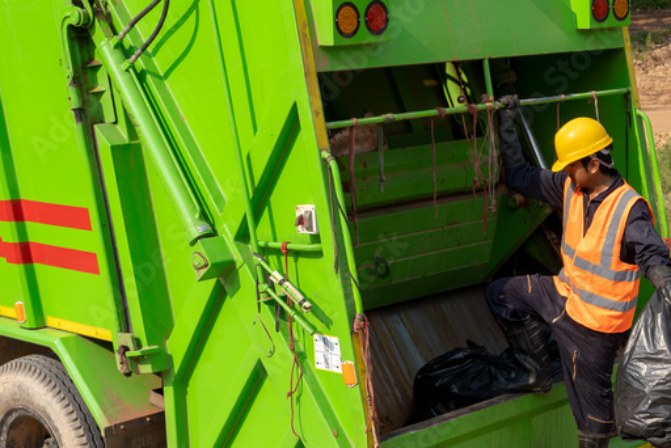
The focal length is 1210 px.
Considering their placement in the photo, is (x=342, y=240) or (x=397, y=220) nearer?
(x=342, y=240)

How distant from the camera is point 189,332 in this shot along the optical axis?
475 cm

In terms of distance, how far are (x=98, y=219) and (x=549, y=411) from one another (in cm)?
199

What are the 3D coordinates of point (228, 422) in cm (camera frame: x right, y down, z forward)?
(-41, 77, 468)

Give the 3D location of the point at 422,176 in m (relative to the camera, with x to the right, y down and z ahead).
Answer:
(0.38, -0.21, 5.33)

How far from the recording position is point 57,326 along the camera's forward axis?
17.5ft

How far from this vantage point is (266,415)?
457 cm

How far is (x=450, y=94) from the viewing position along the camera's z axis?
5622mm

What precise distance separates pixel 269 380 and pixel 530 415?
1.15m

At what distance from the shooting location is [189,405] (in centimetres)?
488

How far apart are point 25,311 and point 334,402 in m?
1.74

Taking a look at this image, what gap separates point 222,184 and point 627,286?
1611 mm

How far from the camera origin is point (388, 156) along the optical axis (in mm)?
5186

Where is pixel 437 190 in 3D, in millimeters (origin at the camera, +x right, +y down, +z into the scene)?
(455, -150, 5426)

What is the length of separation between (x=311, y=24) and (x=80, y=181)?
4.31ft

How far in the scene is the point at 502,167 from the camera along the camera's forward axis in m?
5.57

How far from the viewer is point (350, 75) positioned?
5.49m

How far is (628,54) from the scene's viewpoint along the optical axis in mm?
5334

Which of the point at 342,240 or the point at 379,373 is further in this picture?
the point at 379,373

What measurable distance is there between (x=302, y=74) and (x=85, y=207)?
1310 millimetres

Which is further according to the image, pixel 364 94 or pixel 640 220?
pixel 364 94
